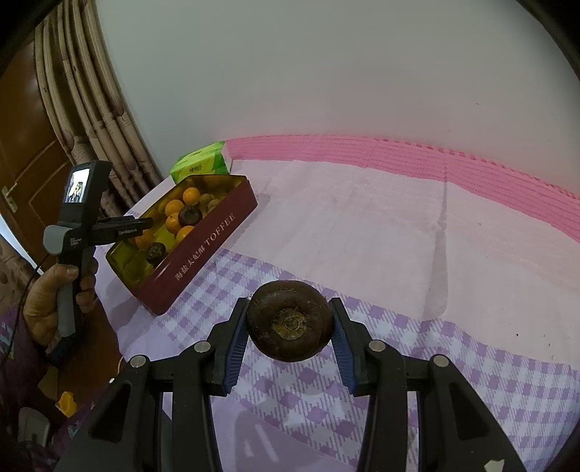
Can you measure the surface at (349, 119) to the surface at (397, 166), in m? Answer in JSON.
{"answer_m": 0.19}

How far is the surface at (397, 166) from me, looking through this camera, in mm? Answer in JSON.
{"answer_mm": 345}

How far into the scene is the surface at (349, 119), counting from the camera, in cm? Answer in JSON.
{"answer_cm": 44}

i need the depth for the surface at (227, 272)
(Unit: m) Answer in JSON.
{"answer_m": 0.26}

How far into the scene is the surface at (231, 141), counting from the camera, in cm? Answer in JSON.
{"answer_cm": 67}

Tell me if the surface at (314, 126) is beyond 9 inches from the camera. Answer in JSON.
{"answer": true}

